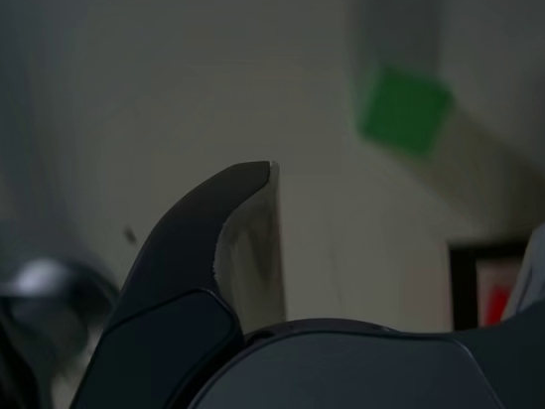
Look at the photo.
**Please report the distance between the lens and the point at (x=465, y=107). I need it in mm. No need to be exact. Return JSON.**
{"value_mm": 235}

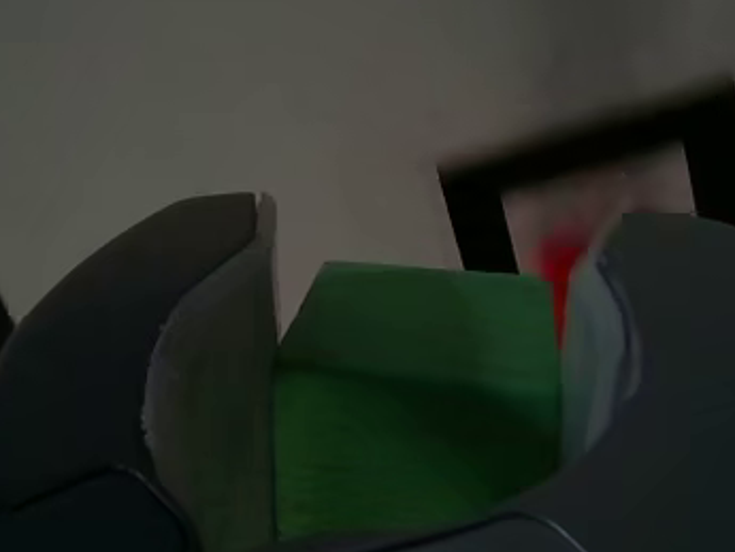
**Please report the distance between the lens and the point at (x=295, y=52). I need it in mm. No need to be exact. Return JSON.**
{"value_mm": 276}

